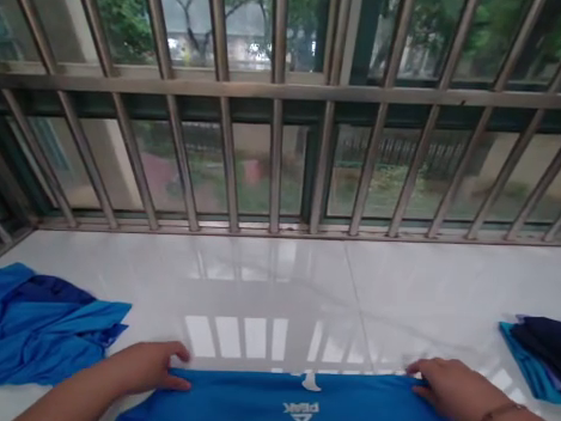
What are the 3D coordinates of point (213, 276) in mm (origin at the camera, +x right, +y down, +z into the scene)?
(-192, 257, 1065)

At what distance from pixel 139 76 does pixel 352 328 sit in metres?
1.021

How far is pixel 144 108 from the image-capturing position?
0.795 metres

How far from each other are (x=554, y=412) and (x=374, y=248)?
0.595 metres

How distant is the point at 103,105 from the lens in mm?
802

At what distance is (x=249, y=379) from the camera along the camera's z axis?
0.508 m

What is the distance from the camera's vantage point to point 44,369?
1.702 ft

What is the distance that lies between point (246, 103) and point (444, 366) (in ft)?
2.331

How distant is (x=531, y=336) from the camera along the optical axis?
1.860 ft

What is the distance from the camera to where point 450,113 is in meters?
0.890

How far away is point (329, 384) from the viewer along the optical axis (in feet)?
1.630

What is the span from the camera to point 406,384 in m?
0.502

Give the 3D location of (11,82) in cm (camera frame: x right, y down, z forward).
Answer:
(-47.1, -28.8, 73.2)

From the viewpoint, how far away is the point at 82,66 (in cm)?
76.4

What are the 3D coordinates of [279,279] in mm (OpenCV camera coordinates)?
(1, 282, 1105)
